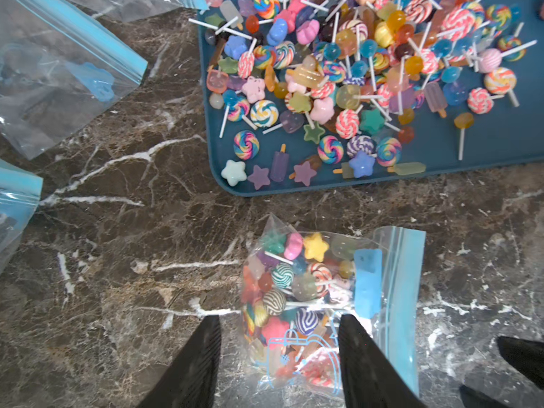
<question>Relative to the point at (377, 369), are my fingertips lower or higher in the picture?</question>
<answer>Higher</answer>
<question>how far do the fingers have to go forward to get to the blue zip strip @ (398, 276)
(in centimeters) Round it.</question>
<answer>7 cm</answer>
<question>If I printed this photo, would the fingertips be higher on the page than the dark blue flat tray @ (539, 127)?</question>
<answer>No</answer>
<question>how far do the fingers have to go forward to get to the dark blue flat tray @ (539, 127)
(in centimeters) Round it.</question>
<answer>18 cm</answer>
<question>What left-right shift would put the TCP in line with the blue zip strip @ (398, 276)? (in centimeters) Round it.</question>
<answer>Right: 9 cm</answer>
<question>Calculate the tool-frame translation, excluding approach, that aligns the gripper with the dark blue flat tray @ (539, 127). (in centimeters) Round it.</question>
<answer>Right: 26 cm; up: 4 cm</answer>
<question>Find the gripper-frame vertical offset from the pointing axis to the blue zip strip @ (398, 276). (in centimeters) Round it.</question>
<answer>Down: 4 cm</answer>
